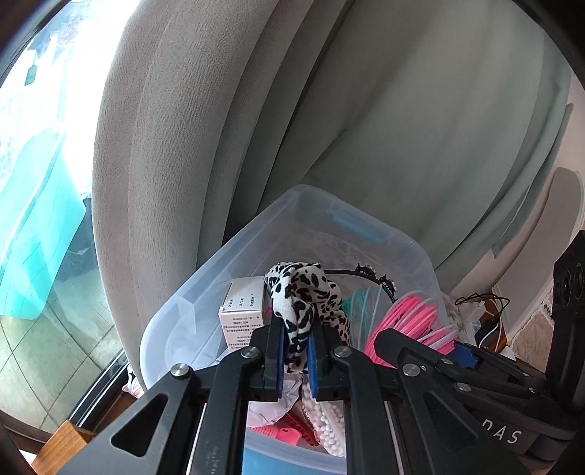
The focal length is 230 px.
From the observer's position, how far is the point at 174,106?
0.103 m

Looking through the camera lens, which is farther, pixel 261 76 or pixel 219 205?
pixel 219 205

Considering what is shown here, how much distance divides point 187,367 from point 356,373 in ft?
0.187

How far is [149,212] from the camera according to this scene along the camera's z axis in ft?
0.457

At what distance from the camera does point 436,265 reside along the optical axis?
48.3cm

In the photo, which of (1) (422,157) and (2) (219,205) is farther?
(1) (422,157)

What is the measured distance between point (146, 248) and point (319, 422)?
0.645ft

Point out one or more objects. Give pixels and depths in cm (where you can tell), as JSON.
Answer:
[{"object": "clear plastic container", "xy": [205, 277]}, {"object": "white box", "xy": [241, 307], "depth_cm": 11.4}, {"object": "window", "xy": [33, 146]}, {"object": "leopard-print scrunchie", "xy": [304, 296]}]

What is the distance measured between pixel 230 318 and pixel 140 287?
129mm

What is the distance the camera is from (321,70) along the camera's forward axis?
315 mm

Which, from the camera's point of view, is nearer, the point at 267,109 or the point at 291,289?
the point at 291,289

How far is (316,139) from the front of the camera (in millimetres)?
400

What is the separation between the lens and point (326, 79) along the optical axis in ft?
1.063

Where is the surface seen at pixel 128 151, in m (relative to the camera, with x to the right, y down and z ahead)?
(-0.110, -0.067, 0.110)

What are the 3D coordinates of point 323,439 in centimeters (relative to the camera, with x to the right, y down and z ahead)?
(2.4, 14.5, 12.6)

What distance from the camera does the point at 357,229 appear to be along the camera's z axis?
30.6 cm

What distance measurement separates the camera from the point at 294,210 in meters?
0.278

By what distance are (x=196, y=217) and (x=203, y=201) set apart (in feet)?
0.053
